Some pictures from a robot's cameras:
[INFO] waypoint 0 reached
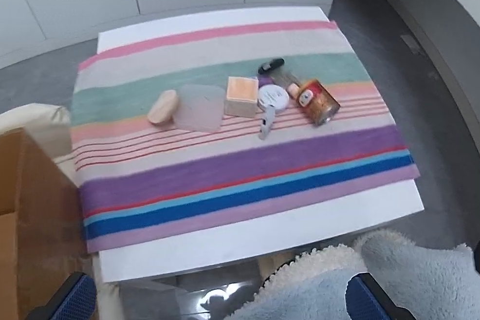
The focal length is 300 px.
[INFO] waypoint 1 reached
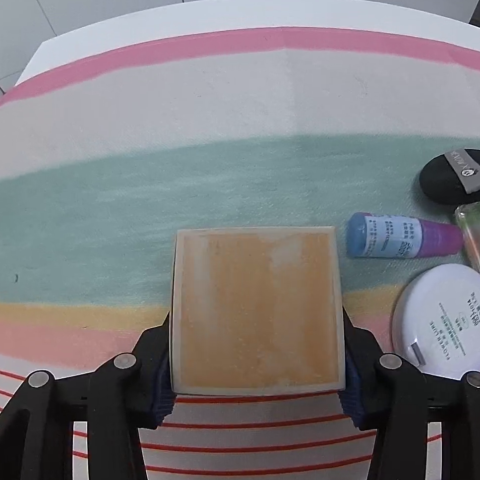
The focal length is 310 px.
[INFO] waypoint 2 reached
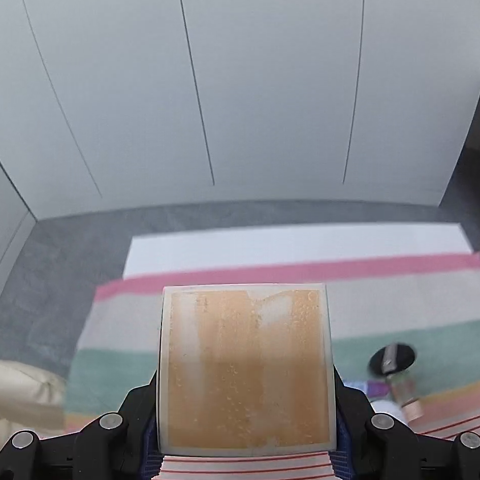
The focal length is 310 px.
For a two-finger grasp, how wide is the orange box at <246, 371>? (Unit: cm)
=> 5.1cm.
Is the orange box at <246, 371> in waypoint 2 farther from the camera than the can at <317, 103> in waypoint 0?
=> No.
